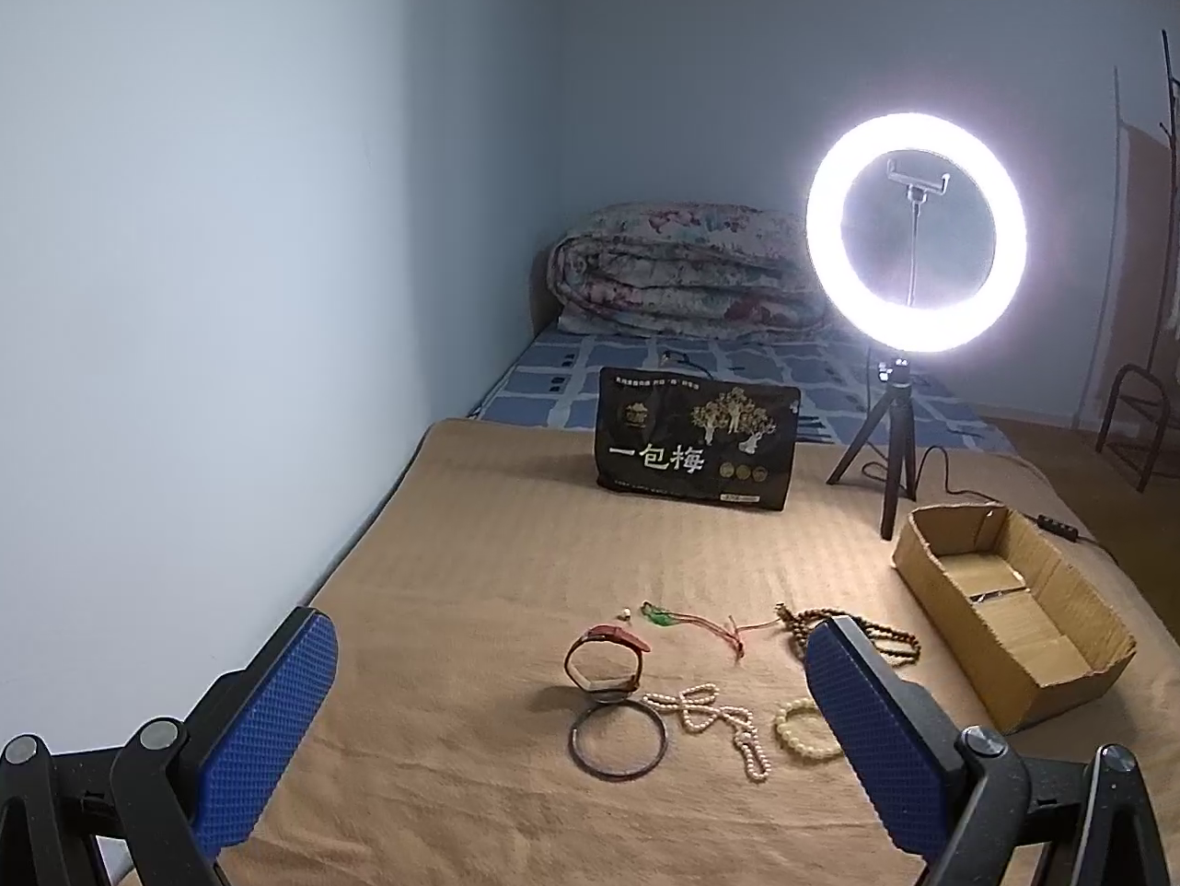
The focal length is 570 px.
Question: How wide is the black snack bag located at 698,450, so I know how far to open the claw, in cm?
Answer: Roughly 14.6 cm.

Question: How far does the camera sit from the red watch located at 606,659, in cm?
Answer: 44.3 cm from the camera.

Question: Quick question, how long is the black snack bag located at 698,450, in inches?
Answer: close to 9.3 in

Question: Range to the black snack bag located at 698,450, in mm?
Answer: I'd estimate 649 mm.

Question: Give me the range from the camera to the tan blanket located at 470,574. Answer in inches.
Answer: It's 21.3 in away.

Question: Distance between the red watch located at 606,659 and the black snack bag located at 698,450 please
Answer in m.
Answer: They're about 0.294 m apart.

